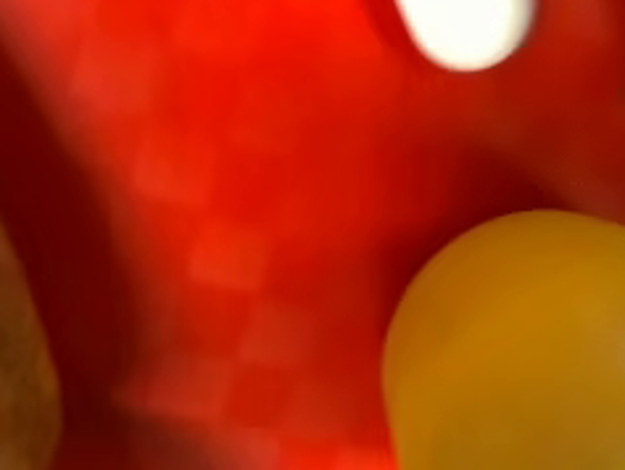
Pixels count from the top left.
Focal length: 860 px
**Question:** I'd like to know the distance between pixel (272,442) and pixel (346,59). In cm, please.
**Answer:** Around 7.4 cm.

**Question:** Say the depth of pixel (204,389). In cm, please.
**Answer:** Around 16.3 cm.

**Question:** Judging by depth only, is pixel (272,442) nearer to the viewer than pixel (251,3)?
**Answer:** No.

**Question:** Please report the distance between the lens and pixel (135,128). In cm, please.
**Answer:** Around 14.9 cm.

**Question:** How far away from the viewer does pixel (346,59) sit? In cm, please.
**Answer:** Around 15.0 cm.

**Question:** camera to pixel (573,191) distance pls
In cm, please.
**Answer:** Around 16.2 cm.

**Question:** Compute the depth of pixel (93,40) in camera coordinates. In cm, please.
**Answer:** Around 14.4 cm.

